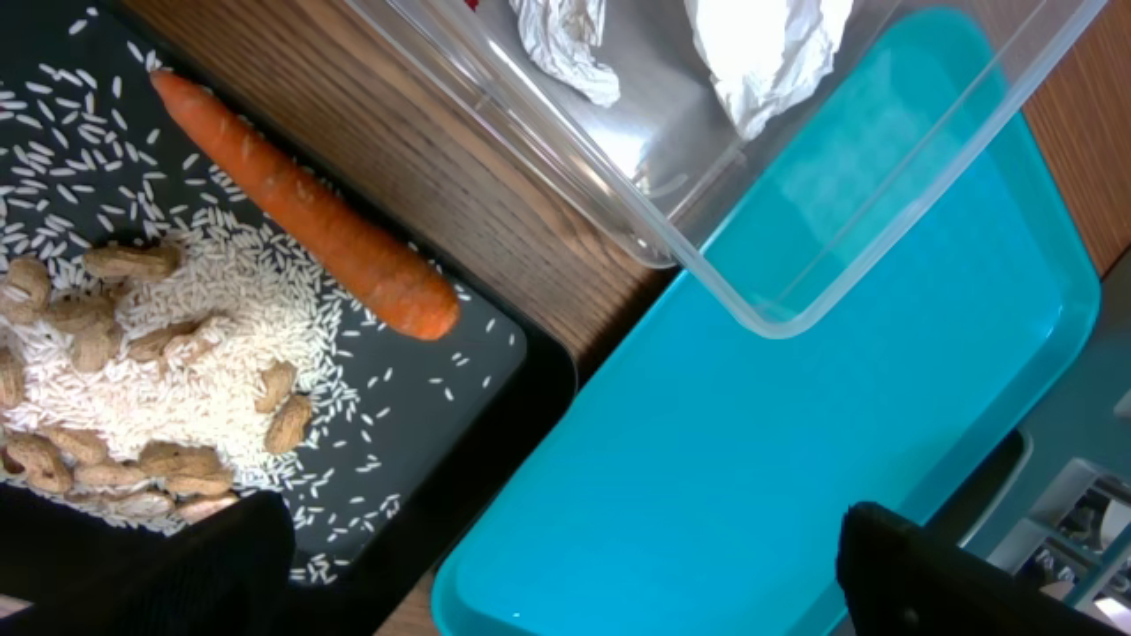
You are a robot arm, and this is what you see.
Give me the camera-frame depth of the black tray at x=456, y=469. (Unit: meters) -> 0.277 m.
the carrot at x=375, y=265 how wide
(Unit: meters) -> 0.021 m.
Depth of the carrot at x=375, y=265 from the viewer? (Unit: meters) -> 0.212 m.
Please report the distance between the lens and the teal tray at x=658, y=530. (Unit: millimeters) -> 342 mm.
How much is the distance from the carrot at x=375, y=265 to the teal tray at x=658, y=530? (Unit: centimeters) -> 23.2 cm.
